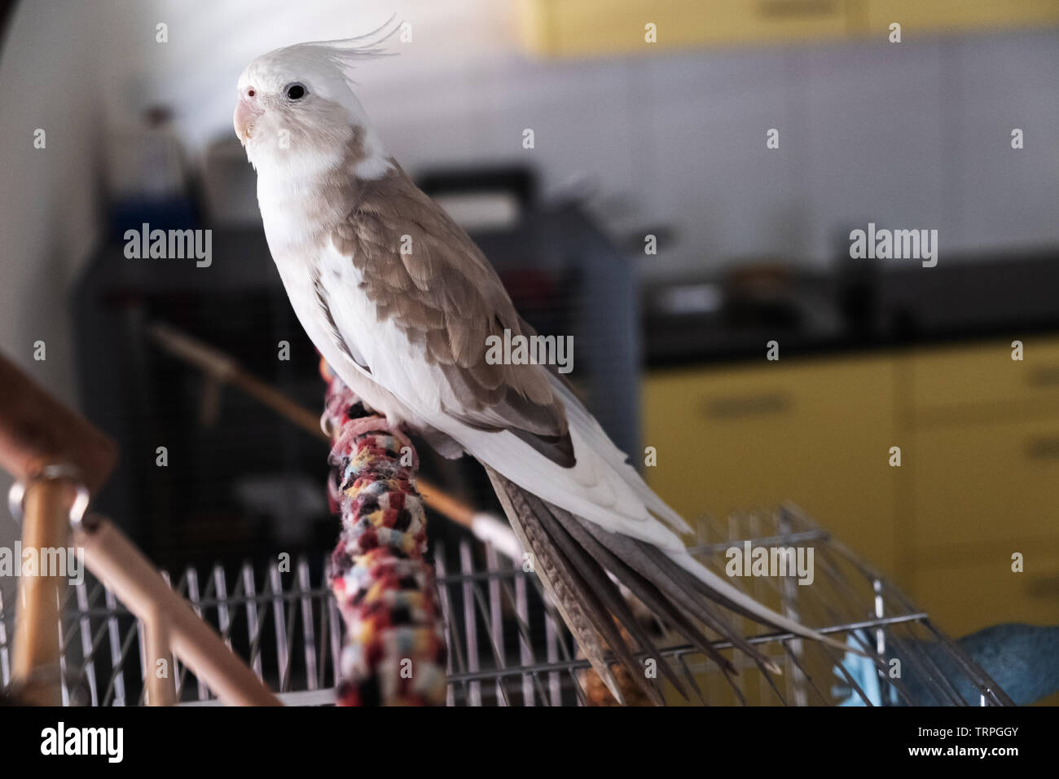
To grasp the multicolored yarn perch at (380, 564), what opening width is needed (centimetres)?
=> 3 cm.
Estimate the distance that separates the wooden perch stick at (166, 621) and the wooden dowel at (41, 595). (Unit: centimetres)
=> 5 cm.
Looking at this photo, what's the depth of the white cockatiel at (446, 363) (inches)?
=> 22 in.
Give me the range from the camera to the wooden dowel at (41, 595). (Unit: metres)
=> 0.52 m.
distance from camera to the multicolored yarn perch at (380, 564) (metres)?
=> 0.54 m.
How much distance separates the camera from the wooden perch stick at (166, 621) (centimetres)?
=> 53 cm.
